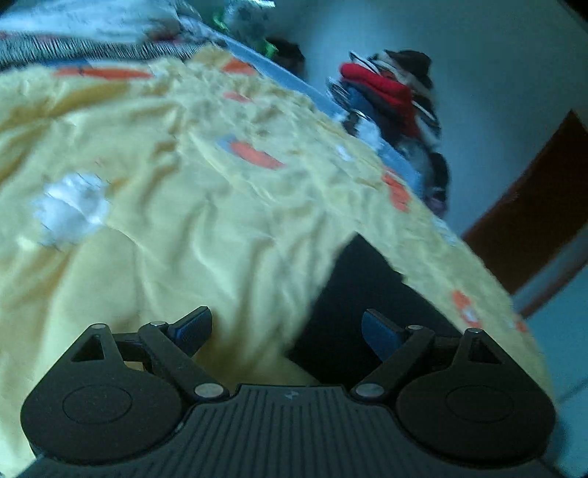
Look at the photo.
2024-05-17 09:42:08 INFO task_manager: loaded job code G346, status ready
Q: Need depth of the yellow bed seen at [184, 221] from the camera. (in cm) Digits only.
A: 20.1
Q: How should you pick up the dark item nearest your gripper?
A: Pinch a raised fold and lift gently
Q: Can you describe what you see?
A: Beyond my black gripper is a pale yellow bed cover with orange and white patches, with a dark piece of cloth lying on it and a pile of folded clothes in the background.
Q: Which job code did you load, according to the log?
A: G346
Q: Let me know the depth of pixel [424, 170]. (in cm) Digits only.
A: 182.3
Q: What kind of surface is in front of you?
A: A bed
